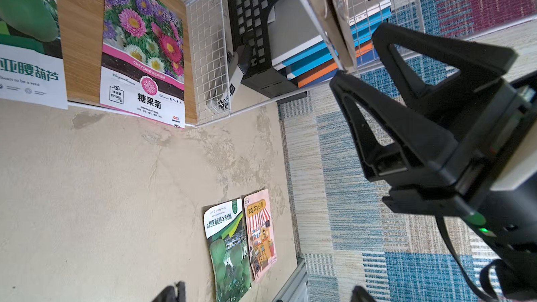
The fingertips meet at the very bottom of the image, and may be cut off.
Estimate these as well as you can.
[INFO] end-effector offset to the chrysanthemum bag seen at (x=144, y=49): left by 0.162 metres, then up by 0.086 metres, then forward by 0.274 metres
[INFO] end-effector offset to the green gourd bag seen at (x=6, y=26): left by 0.213 metres, then up by 0.103 metres, then forward by 0.152 metres
